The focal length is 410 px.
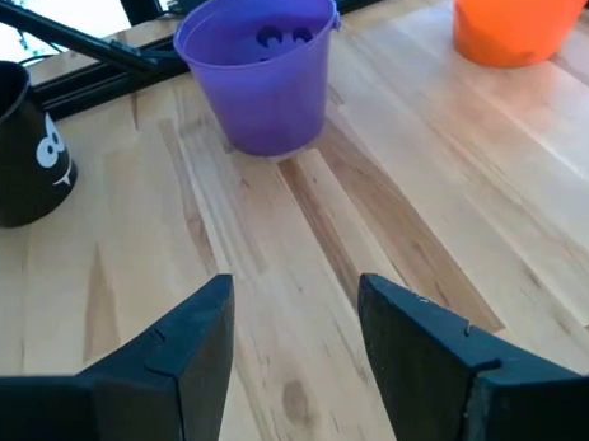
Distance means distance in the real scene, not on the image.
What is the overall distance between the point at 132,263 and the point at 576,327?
0.349 meters

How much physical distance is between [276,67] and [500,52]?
0.261 metres

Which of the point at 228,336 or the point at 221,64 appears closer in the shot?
the point at 228,336

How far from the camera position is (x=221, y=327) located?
0.274 ft

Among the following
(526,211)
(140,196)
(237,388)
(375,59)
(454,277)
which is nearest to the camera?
(237,388)

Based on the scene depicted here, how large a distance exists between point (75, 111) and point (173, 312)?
546 millimetres

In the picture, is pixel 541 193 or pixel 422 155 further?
pixel 422 155

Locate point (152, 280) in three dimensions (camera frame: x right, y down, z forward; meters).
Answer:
(-0.126, 0.053, 0.355)

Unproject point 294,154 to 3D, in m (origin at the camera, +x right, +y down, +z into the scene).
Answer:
(-0.001, -0.068, 0.425)

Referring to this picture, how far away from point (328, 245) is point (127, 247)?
18.9 cm

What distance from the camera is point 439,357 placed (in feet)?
0.226

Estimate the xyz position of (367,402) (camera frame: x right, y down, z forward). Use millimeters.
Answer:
(48, 121, 277)

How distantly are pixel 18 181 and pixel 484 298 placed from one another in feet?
1.384

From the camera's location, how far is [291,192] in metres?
0.395

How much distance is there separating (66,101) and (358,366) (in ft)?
1.597

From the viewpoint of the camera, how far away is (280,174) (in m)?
0.411

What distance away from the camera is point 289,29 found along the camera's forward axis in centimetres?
43.5

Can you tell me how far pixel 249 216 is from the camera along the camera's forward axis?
15.14 inches

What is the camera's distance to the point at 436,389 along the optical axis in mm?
70

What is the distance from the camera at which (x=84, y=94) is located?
0.521 meters

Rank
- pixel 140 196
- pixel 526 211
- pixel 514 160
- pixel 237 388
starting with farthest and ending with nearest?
1. pixel 140 196
2. pixel 514 160
3. pixel 526 211
4. pixel 237 388

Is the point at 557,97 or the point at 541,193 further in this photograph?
the point at 557,97

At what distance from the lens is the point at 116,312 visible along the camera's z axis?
0.341 meters
